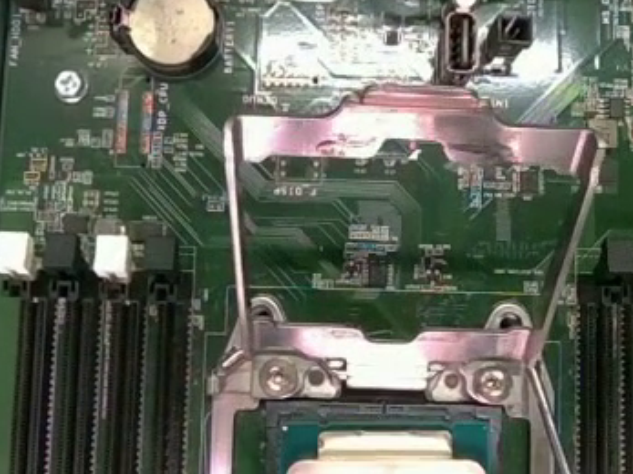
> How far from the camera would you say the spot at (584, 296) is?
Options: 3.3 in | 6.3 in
6.3 in
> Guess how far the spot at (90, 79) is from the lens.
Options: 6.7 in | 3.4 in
6.7 in
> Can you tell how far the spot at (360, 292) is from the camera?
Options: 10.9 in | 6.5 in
6.5 in
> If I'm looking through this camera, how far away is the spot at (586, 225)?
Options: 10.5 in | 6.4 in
6.4 in
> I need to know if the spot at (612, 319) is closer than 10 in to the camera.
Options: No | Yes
Yes
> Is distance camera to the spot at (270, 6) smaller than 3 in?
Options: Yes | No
No
